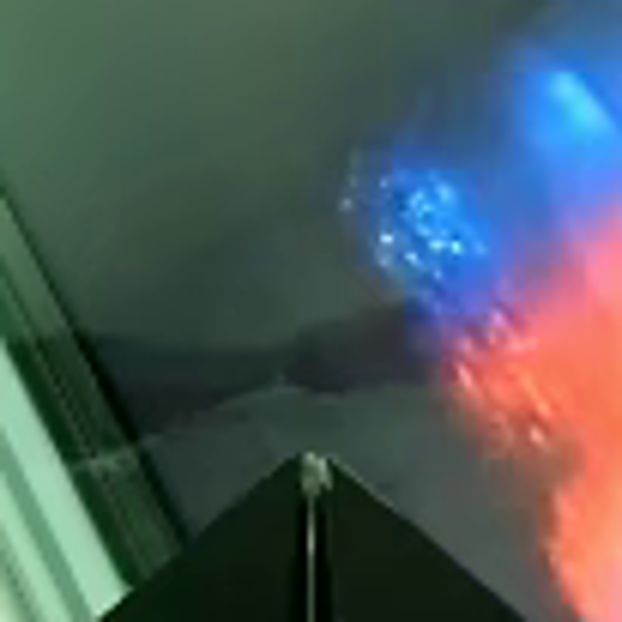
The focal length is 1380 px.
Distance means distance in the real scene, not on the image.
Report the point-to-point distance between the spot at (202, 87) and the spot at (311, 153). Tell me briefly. Best guess: 55 mm.
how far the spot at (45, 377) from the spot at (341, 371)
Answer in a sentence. I get 122 mm.
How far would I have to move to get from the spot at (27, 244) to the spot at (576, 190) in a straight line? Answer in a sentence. The distance is about 217 mm.
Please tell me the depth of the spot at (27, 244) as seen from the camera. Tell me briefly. 540 mm.
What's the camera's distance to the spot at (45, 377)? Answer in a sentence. That's 523 mm.
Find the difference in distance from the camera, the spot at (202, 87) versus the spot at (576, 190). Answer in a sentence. The spot at (202, 87) is 69 mm farther back.
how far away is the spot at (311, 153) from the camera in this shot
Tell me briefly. Estimated at 493 mm.
